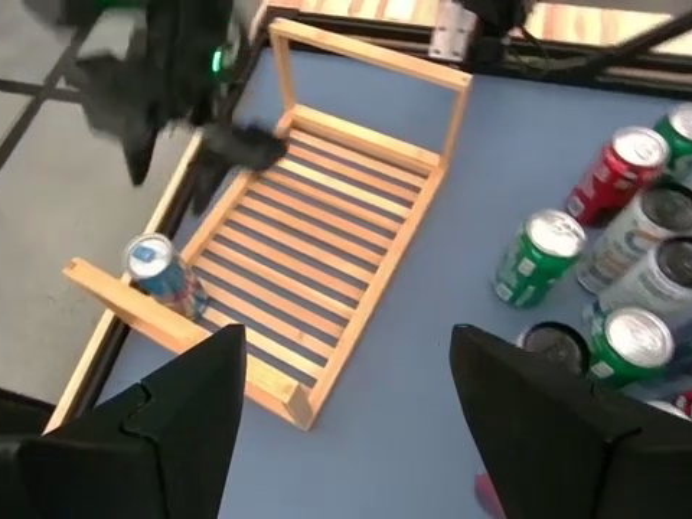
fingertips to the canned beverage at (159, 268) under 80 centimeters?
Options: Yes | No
Yes
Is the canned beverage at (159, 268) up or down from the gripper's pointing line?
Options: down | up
down
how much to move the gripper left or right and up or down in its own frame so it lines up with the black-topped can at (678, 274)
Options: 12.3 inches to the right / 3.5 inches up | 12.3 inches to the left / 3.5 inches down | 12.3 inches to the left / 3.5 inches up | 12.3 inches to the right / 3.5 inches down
12.3 inches to the right / 3.5 inches down
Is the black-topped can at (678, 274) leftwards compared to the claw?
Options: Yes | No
No
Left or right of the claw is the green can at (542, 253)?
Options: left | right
right
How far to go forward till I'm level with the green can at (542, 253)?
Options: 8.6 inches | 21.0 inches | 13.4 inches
13.4 inches
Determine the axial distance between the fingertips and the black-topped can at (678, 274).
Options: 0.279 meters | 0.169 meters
0.279 meters
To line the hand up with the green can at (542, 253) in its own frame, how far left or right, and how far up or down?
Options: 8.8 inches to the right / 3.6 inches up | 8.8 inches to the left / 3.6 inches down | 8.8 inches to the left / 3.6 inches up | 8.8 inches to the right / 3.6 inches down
8.8 inches to the right / 3.6 inches down
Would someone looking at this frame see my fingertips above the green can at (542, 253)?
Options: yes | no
no
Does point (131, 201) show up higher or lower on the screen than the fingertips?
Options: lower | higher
higher
